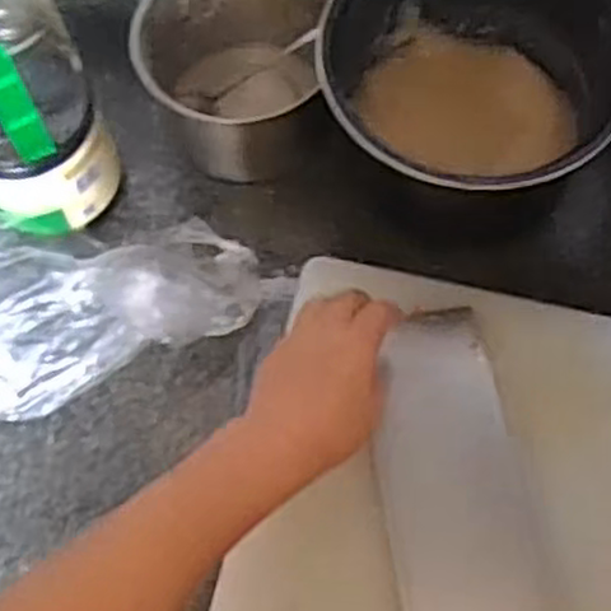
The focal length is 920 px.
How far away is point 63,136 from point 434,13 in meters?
0.304

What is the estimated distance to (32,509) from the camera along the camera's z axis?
669 mm

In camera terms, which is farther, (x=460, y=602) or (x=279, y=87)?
(x=279, y=87)

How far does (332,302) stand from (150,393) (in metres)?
0.171

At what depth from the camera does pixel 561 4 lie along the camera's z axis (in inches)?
26.08

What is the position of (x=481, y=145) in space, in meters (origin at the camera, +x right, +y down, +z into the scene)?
(0.142, -0.128, 0.738)

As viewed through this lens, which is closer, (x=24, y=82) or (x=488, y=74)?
(x=24, y=82)

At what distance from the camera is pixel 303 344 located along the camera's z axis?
0.541 m

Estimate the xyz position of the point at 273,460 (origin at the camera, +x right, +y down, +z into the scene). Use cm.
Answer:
(-1.7, 8.1, 48.4)

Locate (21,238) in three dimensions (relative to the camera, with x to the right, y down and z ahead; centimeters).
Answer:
(-21.0, -4.9, 67.4)

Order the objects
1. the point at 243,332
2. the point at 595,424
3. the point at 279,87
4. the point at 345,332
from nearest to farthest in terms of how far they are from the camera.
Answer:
the point at 345,332 < the point at 595,424 < the point at 243,332 < the point at 279,87

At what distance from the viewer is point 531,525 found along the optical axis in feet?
2.051

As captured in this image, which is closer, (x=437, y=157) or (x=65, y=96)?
(x=65, y=96)

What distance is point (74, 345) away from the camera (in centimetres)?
67.0

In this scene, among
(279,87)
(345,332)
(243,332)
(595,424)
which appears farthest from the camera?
(279,87)

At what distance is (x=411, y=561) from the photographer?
0.618 meters

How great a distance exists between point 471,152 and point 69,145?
31.8 cm

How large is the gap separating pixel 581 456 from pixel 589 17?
12.16 inches

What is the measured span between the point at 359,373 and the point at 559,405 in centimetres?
17.1

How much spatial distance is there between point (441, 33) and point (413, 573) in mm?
406

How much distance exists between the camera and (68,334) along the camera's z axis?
26.12 inches

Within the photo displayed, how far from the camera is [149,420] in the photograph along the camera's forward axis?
26.89 inches

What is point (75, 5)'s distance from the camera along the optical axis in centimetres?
77.8
